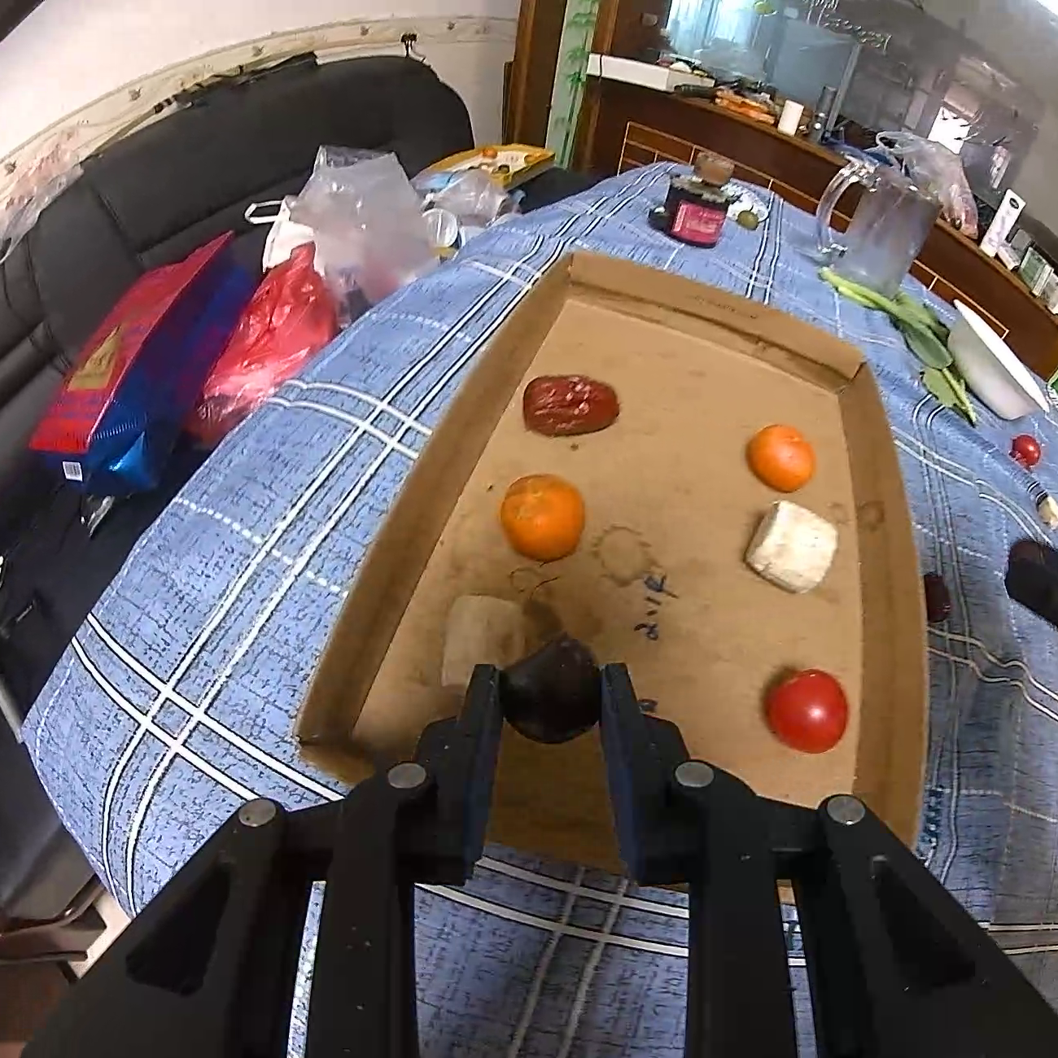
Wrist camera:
If a lamp at the camera lit two equally pale objects, which would get less light, the dark date @ (x=550, y=688) or the red date @ (x=570, y=406)? -> the red date
If this photo were rotated 90 degrees clockwise, would the dark date @ (x=550, y=688) be above or below the tomato @ (x=806, y=709)? -> above
Suppose we store range-from-camera for the red date @ (x=570, y=406) and the dark date @ (x=550, y=688). Which gets the maximum of the two ranges, the dark date @ (x=550, y=688) or the red date @ (x=570, y=406)? -> the red date
As a shutter curtain closes across the frame starting from the left, which is hidden last, the tomato @ (x=806, y=709) or the red date @ (x=570, y=406)? -> the tomato
